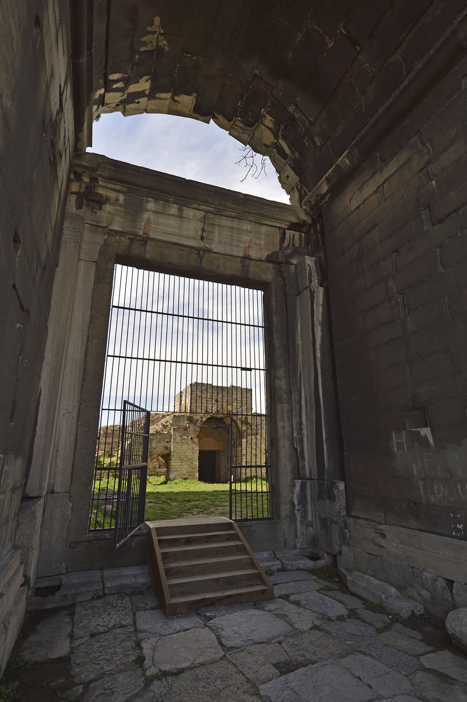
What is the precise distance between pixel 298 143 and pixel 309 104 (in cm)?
61

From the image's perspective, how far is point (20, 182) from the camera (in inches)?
96.0

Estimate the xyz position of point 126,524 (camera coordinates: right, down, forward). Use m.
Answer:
(-1.21, 1.97, 4.30)

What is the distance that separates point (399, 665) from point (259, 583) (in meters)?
1.69

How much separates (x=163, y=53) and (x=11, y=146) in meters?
4.37

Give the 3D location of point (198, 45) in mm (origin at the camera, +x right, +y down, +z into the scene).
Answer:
(-488, -4295, 5324)

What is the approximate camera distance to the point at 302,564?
15.9ft

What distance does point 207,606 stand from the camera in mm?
3676

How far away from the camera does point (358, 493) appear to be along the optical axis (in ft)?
16.0

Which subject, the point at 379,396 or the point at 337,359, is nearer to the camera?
the point at 379,396

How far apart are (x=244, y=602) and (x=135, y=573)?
49.8 inches

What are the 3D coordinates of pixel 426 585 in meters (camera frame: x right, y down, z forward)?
(1.83, 2.23, 3.59)

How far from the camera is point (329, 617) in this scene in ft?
11.4

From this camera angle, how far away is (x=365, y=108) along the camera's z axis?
16.4 ft

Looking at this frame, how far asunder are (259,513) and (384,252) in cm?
537

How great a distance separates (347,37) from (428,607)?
6.50 metres

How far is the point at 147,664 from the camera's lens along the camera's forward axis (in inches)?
105

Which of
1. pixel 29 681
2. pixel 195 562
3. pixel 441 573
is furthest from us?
pixel 195 562

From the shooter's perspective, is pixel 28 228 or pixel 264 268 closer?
pixel 28 228

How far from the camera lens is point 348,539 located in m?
4.75

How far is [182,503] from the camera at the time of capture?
824cm

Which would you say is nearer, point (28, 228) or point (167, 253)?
point (28, 228)

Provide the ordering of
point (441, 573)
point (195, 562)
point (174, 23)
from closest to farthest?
point (441, 573)
point (195, 562)
point (174, 23)
